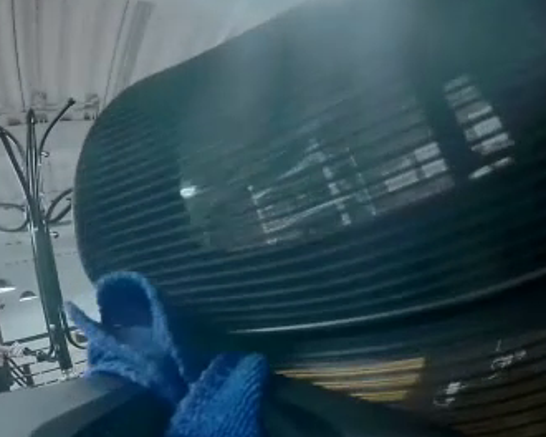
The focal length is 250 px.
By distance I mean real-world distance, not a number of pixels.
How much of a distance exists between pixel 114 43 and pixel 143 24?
10.54 inches

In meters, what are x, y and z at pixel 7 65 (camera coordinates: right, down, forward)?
(-1.788, -1.224, 1.001)

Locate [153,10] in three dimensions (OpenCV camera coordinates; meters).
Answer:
(-0.730, -1.521, 1.378)

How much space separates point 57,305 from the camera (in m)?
0.408

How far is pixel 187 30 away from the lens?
1686mm

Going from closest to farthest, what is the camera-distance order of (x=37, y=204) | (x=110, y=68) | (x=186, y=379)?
(x=186, y=379)
(x=37, y=204)
(x=110, y=68)

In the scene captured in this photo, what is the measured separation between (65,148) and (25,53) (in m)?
0.959

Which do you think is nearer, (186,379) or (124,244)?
(186,379)

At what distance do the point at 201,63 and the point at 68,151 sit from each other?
261.3 cm

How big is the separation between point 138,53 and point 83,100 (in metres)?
0.684

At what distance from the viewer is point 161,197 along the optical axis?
97 millimetres

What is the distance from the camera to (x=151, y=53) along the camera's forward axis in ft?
5.620

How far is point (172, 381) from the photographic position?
0.072 meters

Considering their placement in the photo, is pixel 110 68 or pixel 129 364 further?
pixel 110 68

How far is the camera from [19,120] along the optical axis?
144.0 cm

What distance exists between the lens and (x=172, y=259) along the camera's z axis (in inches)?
3.67

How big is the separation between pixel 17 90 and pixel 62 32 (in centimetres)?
66.6

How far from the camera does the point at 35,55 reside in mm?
1105

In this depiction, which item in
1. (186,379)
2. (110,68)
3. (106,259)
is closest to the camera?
(186,379)

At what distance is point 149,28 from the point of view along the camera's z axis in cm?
150.0

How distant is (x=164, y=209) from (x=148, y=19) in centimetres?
212.7

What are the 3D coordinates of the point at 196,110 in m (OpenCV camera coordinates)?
(-0.030, -0.046, 0.097)
